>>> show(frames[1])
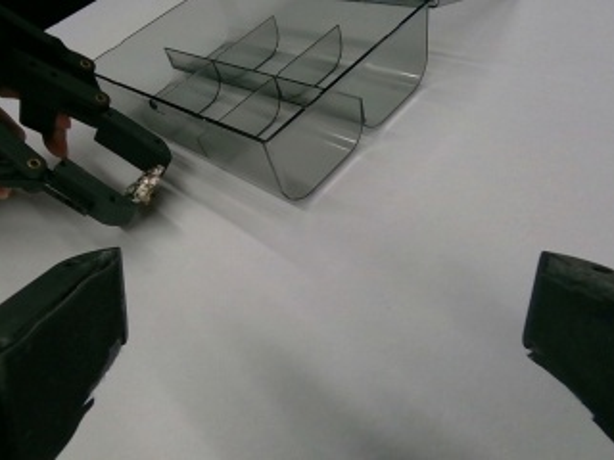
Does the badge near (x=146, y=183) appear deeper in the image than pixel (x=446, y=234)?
Yes
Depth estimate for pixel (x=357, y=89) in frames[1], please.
Approximately 198 millimeters
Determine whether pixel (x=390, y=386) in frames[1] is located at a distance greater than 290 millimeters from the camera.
No
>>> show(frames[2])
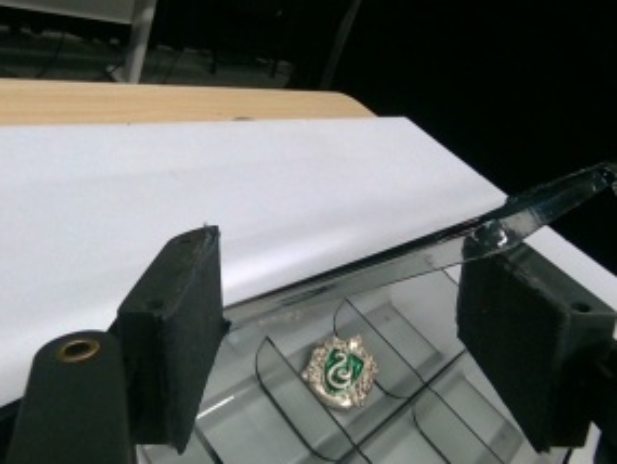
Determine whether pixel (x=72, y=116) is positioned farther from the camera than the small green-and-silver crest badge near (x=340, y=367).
Yes
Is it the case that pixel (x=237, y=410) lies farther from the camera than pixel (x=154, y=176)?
No
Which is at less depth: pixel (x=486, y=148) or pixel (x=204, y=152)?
Pixel (x=204, y=152)
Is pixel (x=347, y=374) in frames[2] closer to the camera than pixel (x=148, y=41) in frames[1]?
Yes
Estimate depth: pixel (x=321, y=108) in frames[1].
Approximately 183 millimeters
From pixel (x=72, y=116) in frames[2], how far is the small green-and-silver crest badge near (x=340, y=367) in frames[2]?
Approximately 283 millimeters
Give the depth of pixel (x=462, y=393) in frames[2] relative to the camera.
Approximately 270 millimeters
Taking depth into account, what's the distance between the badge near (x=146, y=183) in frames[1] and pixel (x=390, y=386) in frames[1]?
Approximately 156 millimeters
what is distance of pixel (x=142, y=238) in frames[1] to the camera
Approximately 216 millimeters
